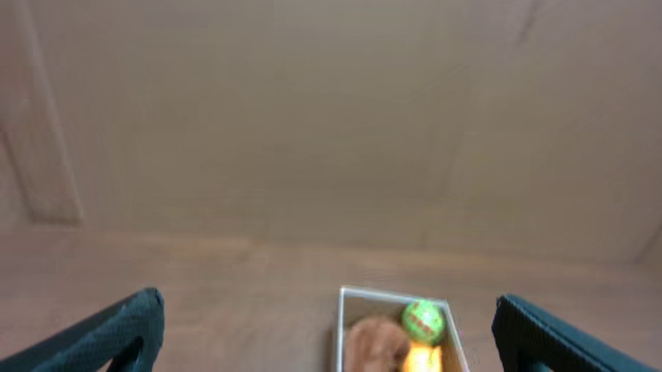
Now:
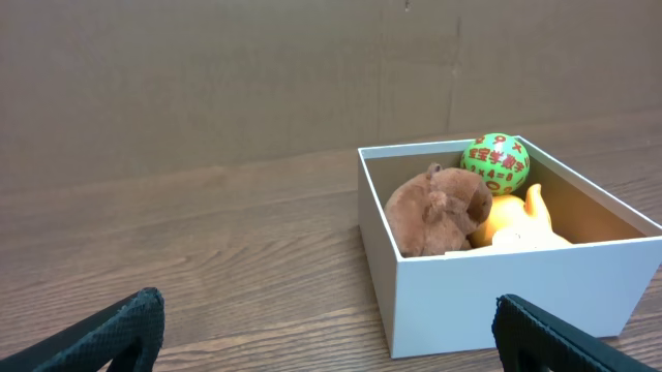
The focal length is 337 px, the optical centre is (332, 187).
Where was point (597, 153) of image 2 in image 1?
hidden
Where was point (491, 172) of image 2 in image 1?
[415, 331]
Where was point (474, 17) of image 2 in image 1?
[454, 178]
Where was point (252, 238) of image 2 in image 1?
[260, 322]
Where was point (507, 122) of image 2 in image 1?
[467, 248]
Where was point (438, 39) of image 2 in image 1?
[424, 188]
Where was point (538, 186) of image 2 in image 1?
[439, 349]
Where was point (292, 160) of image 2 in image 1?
[298, 248]
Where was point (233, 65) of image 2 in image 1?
[272, 179]
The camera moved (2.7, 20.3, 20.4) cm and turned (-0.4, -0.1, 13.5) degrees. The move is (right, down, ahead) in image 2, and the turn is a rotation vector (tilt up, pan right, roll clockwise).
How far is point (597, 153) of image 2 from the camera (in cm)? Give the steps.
In image 1: hidden, so can't triangulate
Depth: about 53.6 cm
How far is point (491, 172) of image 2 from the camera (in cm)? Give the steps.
In image 1: (415, 331)
Lens distortion: small
Corrected for the turn = (415, 331) rotated by (0.4, 0.1, -13.5) degrees = (446, 305)
Disparity in y = 305 - 172 = 133 px
Pixels from centre = 305 - 187 = 118 px
Depth = (focal length * move down - pixels from centre * move ahead) / disparity = (337 * 20.3 - 118 * 20.4) / 133 = (6841.1 - 2407.2) / 133 = 4433.9 / 133 = 33.3 cm
